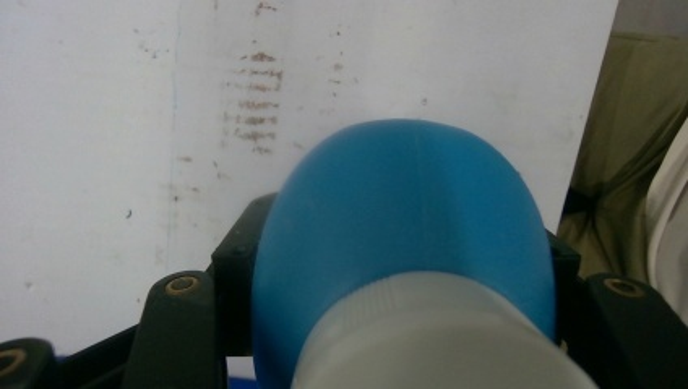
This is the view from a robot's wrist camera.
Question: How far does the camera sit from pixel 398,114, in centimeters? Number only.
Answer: 25.6

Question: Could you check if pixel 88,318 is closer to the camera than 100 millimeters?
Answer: No

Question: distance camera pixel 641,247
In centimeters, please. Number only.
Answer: 34.8

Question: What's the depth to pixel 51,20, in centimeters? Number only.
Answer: 25.1

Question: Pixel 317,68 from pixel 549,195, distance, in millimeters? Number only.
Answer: 196

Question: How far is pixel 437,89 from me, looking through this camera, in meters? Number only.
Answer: 0.252

